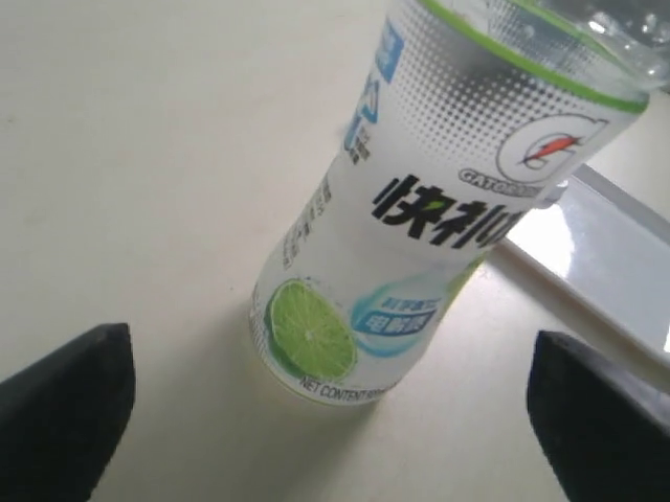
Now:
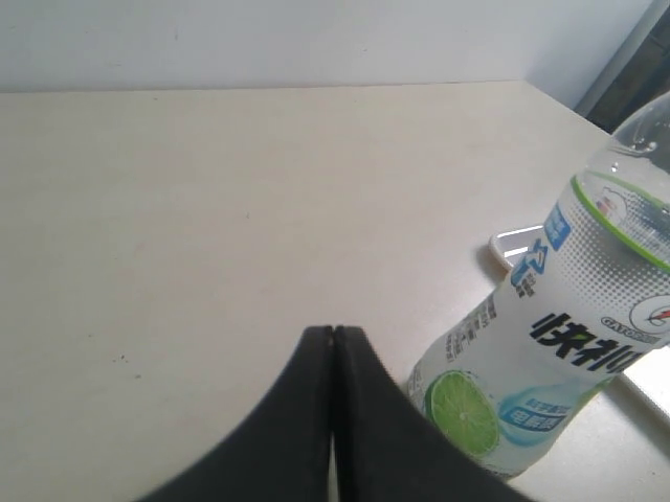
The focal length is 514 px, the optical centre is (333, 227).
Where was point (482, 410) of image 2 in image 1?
[330, 324]
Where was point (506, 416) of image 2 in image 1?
[360, 326]
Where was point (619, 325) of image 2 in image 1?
[484, 178]
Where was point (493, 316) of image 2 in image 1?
[328, 197]
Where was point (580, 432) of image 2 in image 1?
[468, 316]
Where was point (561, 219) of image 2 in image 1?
[391, 31]
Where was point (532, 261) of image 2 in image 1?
[364, 109]
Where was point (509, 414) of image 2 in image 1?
[364, 322]
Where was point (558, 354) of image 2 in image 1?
[411, 233]
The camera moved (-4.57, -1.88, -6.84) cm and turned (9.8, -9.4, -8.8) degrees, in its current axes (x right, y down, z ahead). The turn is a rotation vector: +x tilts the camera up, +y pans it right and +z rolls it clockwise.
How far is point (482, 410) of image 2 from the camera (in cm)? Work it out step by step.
Same point in image 1: (330, 324)
Lens distortion: small
With the camera's turn undone = (330, 324) rotated by (-9.8, 9.4, 8.8) degrees = (394, 425)
Disparity in x = 394 − 482 = -88 px
Pixels from centre = 394 − 333 = 61 px
Depth = (focal length × move right − pixels from centre × move ahead) / disparity = (514 × (-4.57) − 61 × (-6.84)) / (-88) = (-2348.98 − (-417.24)) / (-88) = -1931.74 / (-88) = 22.0 cm
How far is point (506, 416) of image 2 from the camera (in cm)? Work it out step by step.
Same point in image 1: (360, 326)
Lens distortion: small
With the camera's turn undone = (360, 326) rotated by (-9.8, 9.4, 8.8) degrees = (426, 434)
Disparity in x = 426 − 506 = -80 px
Pixels from centre = 426 − 333 = 93 px
Depth = (focal length × move right − pixels from centre × move ahead) / disparity = (514 × (-4.57) − 93 × (-6.84)) / (-80) = (-2348.98 − (-636.12)) / (-80) = -1712.86 / (-80) = 21.4 cm
